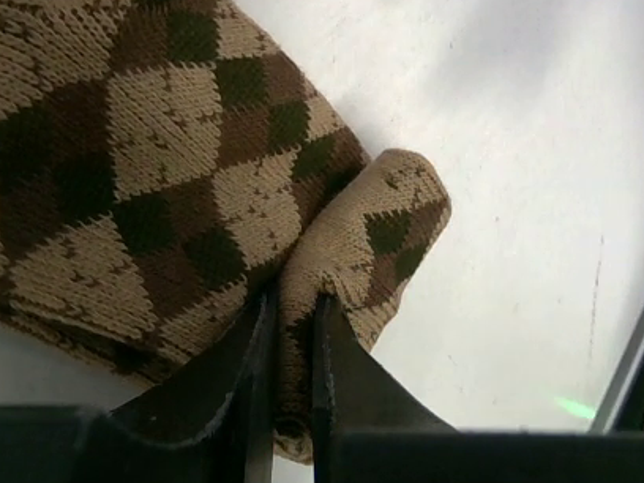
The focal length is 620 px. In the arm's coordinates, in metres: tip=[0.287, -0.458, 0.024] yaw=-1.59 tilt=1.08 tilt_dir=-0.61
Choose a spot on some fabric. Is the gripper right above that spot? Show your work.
Fabric: pixel (76, 153)
Spot straight below the gripper: (265, 299)
Error right in the image ≈ -0.055 m
Error up in the image ≈ 0.033 m
Image right, in the arm's axes = (cos(yaw), sin(yaw)) = (cos(-1.59), sin(-1.59)) = (-0.019, -1.000)
Image up, in the arm's axes = (-sin(yaw), cos(yaw)) = (1.000, -0.019)
Move = error right × image right + error up × image up = -0.055 × (-0.019, -1.000) + 0.033 × (1.000, -0.019) = (0.034, 0.054) m
Target = tip + move = (0.287, -0.458) + (0.034, 0.054) = (0.321, -0.404) m
Length of the move = √(0.034² + 0.054²) = 0.064 m
Lined up (within 0.02 m)? 0.064 ≥ 0.02, so no
